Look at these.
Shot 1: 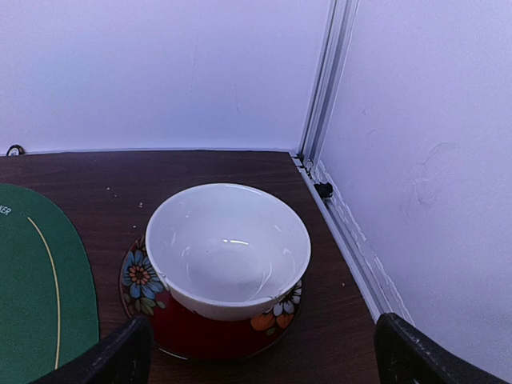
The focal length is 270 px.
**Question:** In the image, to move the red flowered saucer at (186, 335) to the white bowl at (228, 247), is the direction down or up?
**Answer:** up

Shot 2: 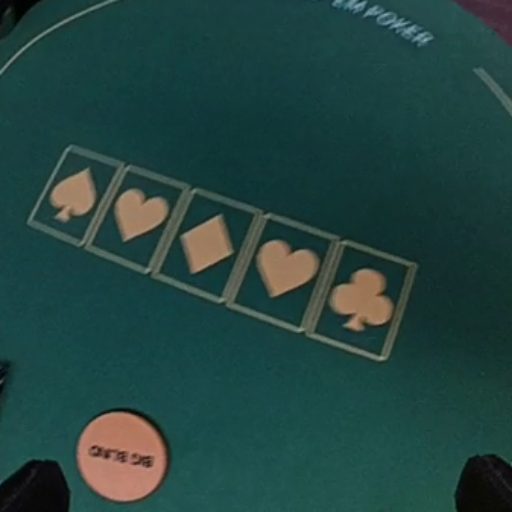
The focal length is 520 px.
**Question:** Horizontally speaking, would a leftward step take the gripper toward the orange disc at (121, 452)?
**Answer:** Yes

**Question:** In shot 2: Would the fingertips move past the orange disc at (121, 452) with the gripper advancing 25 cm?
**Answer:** Yes

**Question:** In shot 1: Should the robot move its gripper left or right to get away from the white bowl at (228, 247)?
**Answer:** right

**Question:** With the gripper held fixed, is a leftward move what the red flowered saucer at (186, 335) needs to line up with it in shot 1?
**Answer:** No

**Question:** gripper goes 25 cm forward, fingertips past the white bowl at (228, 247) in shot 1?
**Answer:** Yes

